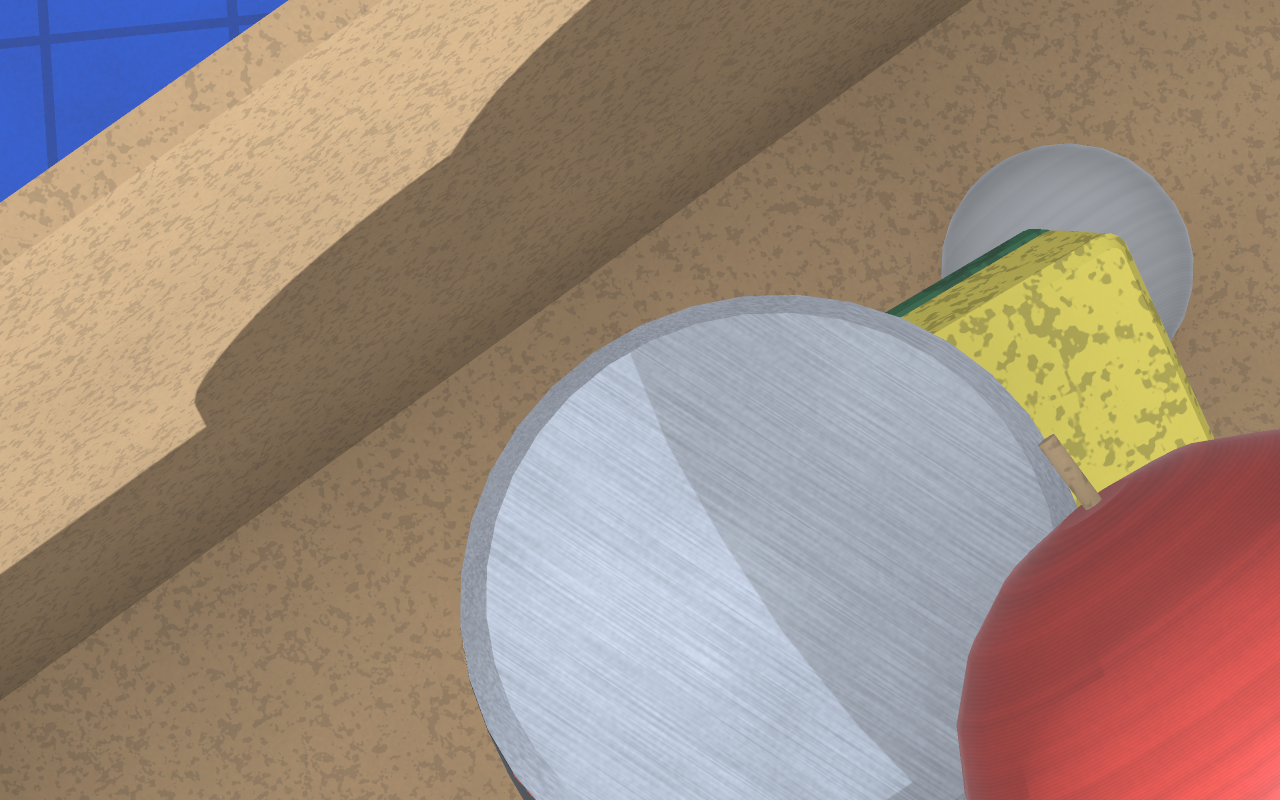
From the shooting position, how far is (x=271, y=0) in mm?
820

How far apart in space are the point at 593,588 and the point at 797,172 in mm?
162

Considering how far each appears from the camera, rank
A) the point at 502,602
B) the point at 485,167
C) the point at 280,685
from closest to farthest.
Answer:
1. the point at 502,602
2. the point at 485,167
3. the point at 280,685

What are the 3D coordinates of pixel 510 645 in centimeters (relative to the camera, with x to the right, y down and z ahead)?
(-1.7, 3.3, 65.9)

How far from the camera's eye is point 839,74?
2.624ft

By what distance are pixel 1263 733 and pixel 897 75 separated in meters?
0.246

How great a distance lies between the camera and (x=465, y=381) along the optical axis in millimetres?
797

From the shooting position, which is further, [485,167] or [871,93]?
[871,93]

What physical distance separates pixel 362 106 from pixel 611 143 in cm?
9.2

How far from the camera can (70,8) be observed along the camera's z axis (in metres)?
0.821

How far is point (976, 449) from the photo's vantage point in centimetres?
66.2

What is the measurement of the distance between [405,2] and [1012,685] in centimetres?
12.2

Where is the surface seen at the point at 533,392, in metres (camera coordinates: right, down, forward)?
(-0.017, -0.001, 0.797)

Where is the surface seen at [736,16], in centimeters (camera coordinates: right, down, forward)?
(1.4, -5.8, 74.0)

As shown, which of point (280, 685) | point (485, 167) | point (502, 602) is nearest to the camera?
point (502, 602)

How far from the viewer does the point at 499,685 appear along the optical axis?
658mm

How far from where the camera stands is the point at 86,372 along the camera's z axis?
68.2 centimetres

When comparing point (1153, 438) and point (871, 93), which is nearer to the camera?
point (1153, 438)

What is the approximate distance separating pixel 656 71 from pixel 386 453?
93 mm

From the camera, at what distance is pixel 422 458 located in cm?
79.4

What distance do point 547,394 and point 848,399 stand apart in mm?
42

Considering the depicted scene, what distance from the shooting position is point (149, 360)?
69.5cm
